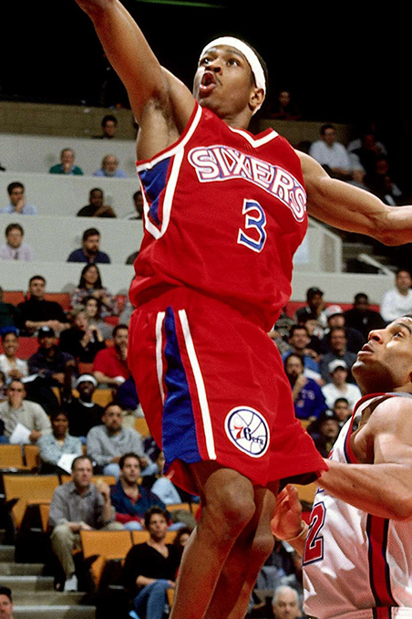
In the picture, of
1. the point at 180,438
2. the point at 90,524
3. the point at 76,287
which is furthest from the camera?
the point at 76,287

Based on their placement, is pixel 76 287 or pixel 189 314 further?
pixel 76 287

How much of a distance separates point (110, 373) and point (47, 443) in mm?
1898

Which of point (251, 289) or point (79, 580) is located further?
point (79, 580)

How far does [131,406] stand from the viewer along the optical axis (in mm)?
16181

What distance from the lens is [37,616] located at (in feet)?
44.6

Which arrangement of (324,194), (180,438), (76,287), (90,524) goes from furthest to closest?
(76,287), (90,524), (324,194), (180,438)

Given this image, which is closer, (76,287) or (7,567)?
(7,567)

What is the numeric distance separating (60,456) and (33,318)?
2.60 metres

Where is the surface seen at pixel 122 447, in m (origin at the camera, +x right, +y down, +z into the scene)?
(-0.77, 1.27, 14.77)

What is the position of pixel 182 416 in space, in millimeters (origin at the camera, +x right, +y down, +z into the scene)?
(-63, 292, 4383)

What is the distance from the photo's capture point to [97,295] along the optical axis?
1720cm

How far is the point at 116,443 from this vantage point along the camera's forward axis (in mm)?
14771

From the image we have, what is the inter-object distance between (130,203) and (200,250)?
16.5 m

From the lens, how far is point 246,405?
4.41m

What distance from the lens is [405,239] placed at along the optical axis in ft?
17.1

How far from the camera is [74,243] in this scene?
1934 cm

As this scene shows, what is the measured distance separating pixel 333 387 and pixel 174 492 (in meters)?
2.33

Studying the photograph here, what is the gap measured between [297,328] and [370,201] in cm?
1152

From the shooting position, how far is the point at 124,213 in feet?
68.1

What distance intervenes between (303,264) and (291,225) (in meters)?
17.1

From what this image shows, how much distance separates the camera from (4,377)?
1526cm

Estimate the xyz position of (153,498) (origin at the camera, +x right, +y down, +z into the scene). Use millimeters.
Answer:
(-459, 1649, 14061)
